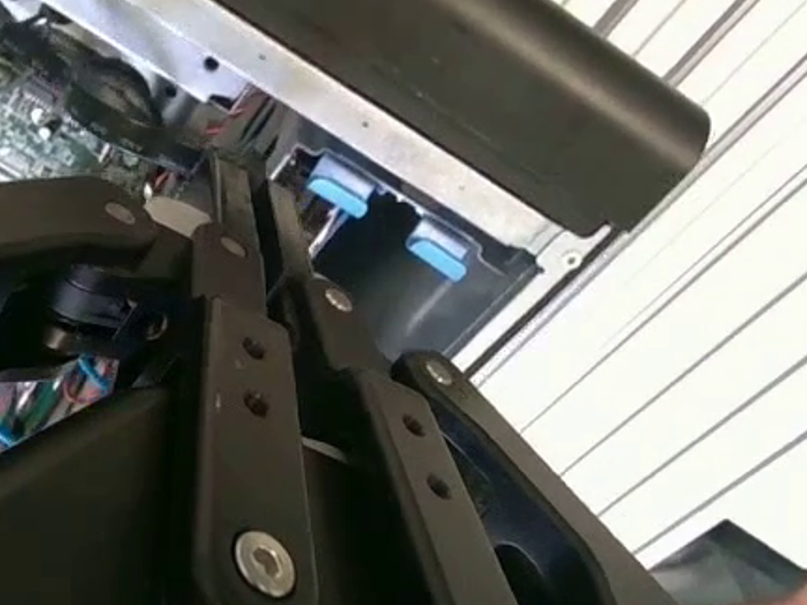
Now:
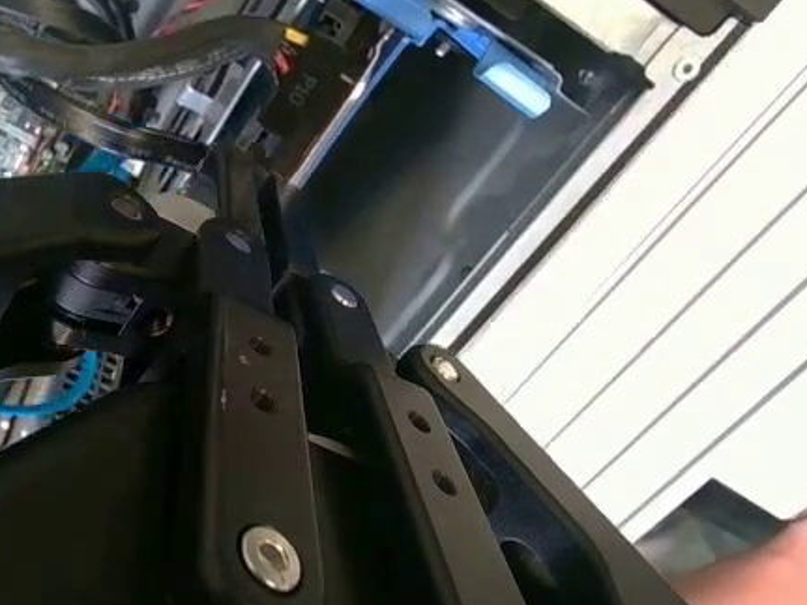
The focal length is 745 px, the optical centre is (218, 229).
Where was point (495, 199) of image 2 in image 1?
[437, 324]
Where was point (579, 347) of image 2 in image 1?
[575, 404]
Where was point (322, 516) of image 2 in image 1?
on the gripper
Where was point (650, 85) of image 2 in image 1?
[541, 270]
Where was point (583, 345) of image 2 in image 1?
[579, 402]
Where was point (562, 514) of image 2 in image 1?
on the gripper
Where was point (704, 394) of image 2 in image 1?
[699, 455]
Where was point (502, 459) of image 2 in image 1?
on the gripper
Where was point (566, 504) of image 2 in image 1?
on the gripper
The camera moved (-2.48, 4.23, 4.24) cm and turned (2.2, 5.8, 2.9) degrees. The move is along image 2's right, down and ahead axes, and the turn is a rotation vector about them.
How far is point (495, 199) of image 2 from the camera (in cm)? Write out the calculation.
Same point in image 1: (437, 324)
Lens distortion: small
Without the rotation = (437, 324) rotated by (-2.2, -5.8, -2.9) degrees = (363, 341)
Shift in y = 341 - 199 = 142 px
Pixels from centre = 341 - 229 = 112 px
Depth = (focal length × move down - pixels from centre × move ahead) / shift = (745 × 4.23 - 112 × 4.24) / 142 = (3151.35 - 474.88) / 142 = 2676.47 / 142 = 18.8 cm
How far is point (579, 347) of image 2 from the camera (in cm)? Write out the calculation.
Same point in image 1: (575, 404)
Lens distortion: small
Without the rotation = (575, 404) rotated by (-2.2, -5.8, -2.9) degrees = (498, 410)
Shift in x = 498 - 579 = -81 px
Pixels from centre = 498 - 218 = 280 px
Depth = (focal length × move right - pixels from centre × move ahead) / shift = (745 × (-2.48) - 280 × 4.24) / (-81) = (-1847.6 - 1187.2) / (-81) = -3034.8 / (-81) = 37.5 cm
